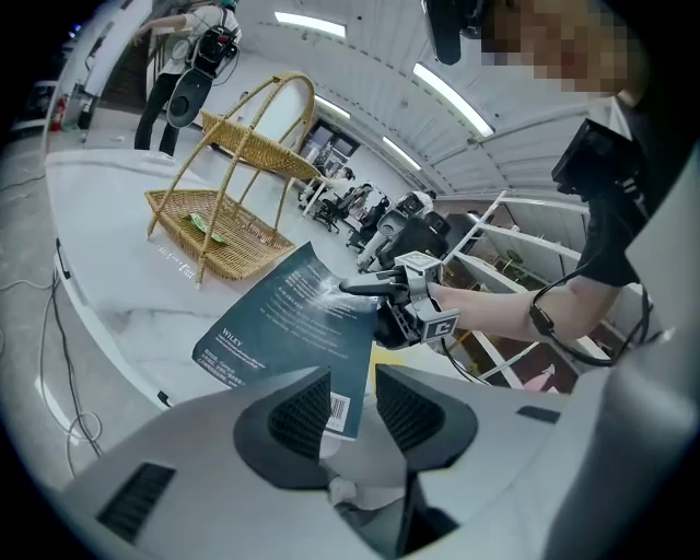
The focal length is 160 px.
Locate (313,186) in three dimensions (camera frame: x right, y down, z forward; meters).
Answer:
(-0.767, -1.920, 2.952)

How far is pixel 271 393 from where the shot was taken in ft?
0.20

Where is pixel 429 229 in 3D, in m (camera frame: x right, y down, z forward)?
(0.745, -0.527, 1.474)

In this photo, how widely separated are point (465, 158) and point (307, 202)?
3098mm

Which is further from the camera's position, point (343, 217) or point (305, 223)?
point (343, 217)

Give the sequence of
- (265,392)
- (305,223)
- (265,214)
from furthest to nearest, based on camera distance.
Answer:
1. (305,223)
2. (265,214)
3. (265,392)

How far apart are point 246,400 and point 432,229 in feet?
5.64

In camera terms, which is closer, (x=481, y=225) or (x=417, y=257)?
(x=417, y=257)

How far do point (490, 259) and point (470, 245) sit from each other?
32.0 centimetres

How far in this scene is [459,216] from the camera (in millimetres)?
2250

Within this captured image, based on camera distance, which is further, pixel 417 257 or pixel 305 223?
pixel 305 223

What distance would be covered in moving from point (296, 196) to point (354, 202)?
1.58 m

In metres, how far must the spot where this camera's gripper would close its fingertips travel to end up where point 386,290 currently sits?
0.16

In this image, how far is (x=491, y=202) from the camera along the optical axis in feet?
7.31

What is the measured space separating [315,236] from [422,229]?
1.45 meters

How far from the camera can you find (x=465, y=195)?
289.7 centimetres

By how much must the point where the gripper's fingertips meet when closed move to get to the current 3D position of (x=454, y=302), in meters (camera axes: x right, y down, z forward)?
(0.163, -0.022, 0.141)

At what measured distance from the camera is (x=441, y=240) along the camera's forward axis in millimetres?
1483

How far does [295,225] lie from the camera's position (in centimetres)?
215.3

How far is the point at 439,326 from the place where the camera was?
0.22 m

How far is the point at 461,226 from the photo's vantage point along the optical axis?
7.008 feet

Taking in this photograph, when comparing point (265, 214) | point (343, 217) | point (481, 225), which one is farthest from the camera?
point (343, 217)

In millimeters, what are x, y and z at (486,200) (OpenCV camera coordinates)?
(2469, -1531, 2372)

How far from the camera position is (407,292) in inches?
9.97

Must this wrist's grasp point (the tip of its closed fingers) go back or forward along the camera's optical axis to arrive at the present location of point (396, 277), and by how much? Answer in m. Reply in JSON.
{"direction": "forward", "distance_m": 0.159}

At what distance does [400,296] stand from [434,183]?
4896 millimetres

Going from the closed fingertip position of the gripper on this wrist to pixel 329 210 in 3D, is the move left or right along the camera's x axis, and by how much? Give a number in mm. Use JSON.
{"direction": "left", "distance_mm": 432}
